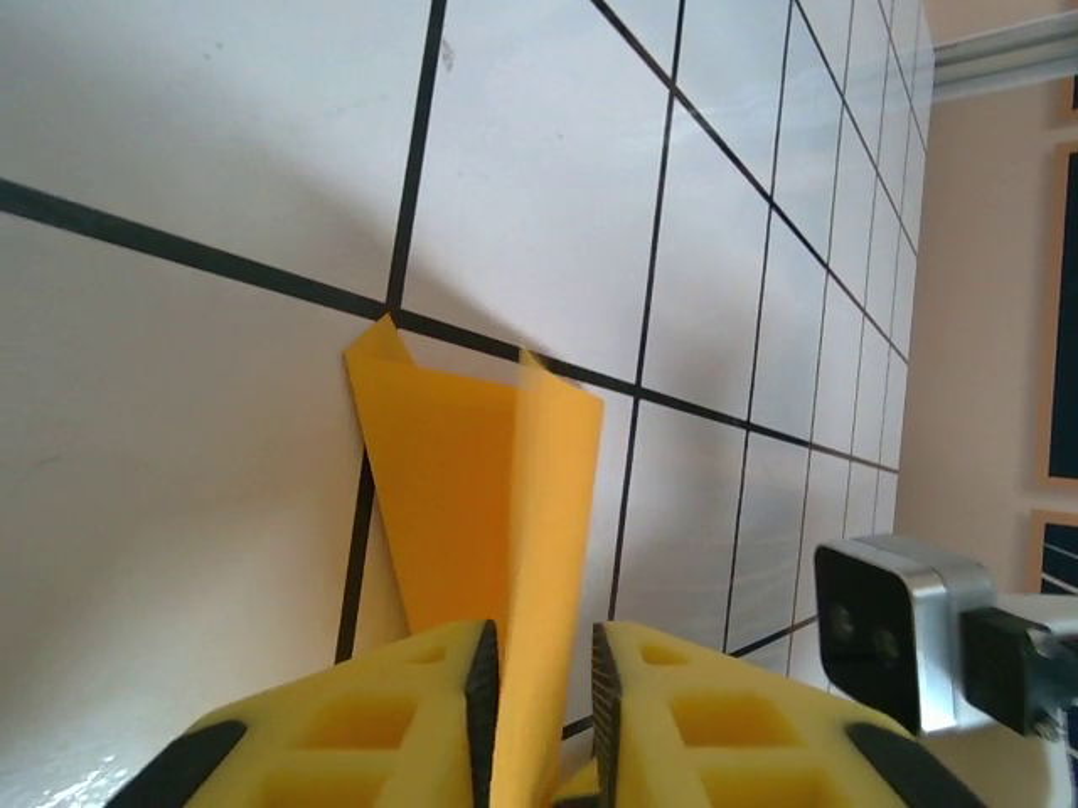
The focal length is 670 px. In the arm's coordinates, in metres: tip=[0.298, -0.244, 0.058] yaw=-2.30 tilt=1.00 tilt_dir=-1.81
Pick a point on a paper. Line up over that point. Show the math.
Paper: pixel (455, 489)
Spot straight below the gripper: (331, 585)
Error right in the picture ~ 0.029 m
Error up in the picture ~ 0.015 m
Picture right, in the arm's axes = (cos(yaw), sin(yaw)) = (cos(-2.30), sin(-2.30)) = (-0.666, -0.746)
Picture up, in the arm's axes = (-sin(yaw), cos(yaw)) = (0.746, -0.666)
Move = error right * picture right + error up * picture up = 0.029 * (-0.666, -0.746) + 0.015 * (0.746, -0.666) = (-0.008, -0.032) m
New position = tip + move = (0.298, -0.244) + (-0.008, -0.032) = (0.290, -0.276) m
Length of the move = sqrt((-0.008)**2 + (-0.032)**2) = 0.033 m
Already lined up (within 0.02 m)? 0.033 >= 0.02, so no
